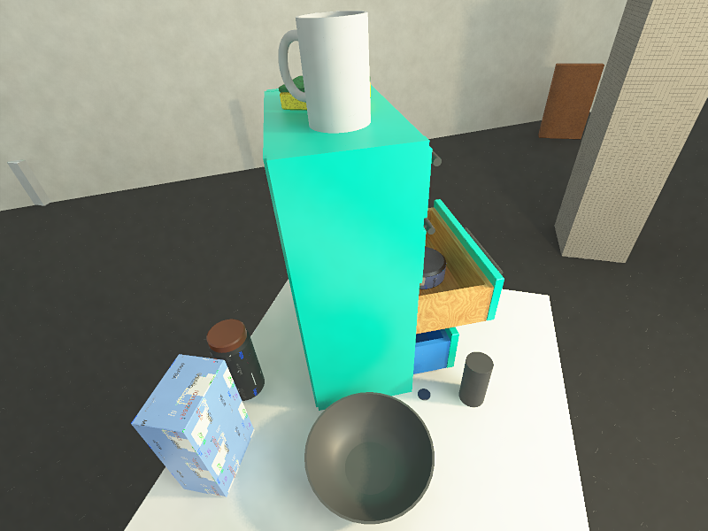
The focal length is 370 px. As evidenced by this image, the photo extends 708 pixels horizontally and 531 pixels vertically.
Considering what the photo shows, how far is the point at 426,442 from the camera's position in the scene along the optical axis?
1.617 feet

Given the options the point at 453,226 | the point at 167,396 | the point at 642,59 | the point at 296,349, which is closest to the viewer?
the point at 167,396

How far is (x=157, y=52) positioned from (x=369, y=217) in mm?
2635

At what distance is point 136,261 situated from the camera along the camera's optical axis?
6.568ft

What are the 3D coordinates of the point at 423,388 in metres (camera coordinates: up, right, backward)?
(-0.201, 0.113, -0.604)

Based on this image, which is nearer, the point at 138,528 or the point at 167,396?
the point at 167,396

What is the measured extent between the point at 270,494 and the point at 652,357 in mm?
1462

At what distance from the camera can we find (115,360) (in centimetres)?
147.0

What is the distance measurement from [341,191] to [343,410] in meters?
0.335

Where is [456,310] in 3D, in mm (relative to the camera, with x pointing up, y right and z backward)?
(-65, 148, -537)

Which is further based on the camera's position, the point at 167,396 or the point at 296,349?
the point at 296,349

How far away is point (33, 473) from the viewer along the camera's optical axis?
1139 mm

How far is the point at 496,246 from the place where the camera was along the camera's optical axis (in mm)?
1928

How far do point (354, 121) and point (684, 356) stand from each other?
5.259ft

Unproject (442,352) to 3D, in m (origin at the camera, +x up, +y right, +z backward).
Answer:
(-0.139, 0.141, -0.592)

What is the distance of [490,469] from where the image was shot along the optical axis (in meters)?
0.504

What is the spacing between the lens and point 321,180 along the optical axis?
35.5cm

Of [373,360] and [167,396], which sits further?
[373,360]

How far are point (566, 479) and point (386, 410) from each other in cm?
24.9

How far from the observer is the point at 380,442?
21.14 inches

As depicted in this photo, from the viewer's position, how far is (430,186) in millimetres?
2509

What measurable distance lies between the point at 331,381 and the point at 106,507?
982 mm

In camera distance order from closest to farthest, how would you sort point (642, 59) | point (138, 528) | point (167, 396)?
point (167, 396)
point (138, 528)
point (642, 59)
